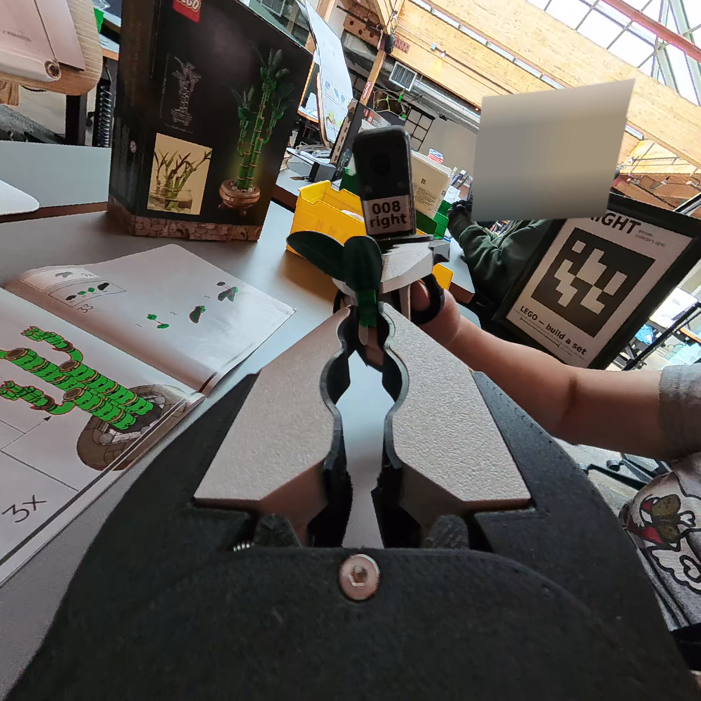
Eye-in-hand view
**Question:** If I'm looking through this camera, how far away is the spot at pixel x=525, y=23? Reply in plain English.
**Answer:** 447.3 centimeters or so.

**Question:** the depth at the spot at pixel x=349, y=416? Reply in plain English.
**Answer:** Depth: 33.3 centimeters.

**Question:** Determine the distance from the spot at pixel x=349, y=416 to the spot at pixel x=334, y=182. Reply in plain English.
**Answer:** 105.6 centimeters

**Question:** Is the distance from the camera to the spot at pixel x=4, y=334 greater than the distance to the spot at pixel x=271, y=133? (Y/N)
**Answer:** N

